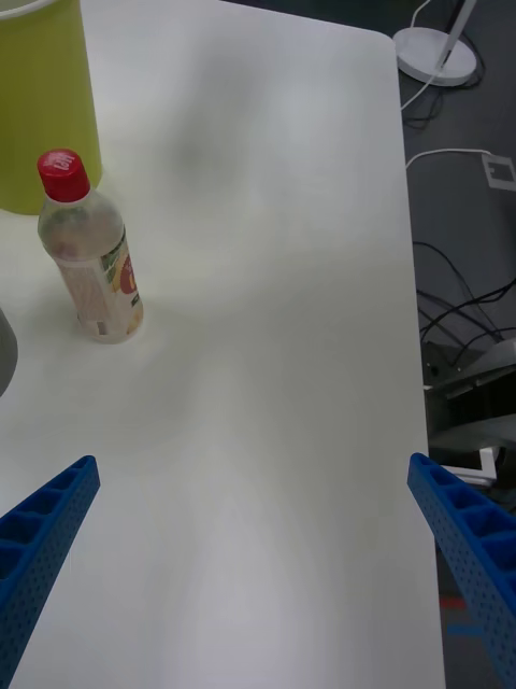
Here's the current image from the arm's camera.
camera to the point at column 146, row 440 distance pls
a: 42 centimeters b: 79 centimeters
a: 42 centimeters
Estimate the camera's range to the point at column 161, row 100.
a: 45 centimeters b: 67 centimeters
b: 67 centimeters
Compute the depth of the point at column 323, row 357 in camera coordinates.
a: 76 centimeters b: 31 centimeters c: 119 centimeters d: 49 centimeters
d: 49 centimeters
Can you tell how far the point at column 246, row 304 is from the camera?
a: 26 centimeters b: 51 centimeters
b: 51 centimeters
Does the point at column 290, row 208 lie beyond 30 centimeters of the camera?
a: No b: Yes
b: Yes
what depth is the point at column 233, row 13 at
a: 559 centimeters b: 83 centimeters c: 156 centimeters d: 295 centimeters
b: 83 centimeters
